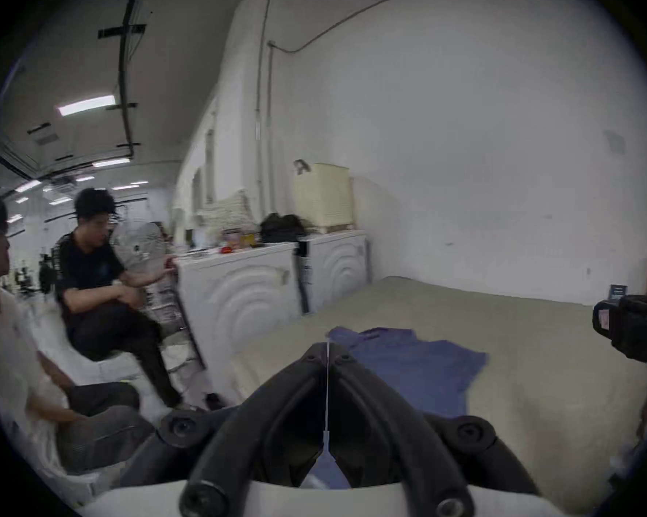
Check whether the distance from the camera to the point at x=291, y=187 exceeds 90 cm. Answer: Yes
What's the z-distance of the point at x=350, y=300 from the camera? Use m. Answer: Around 1.095 m
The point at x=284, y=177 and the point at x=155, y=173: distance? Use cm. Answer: Around 499.8 cm
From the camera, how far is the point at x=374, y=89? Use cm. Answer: Around 125.7 cm
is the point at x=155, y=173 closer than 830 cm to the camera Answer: Yes
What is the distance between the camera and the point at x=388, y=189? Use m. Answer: Around 1.414 m
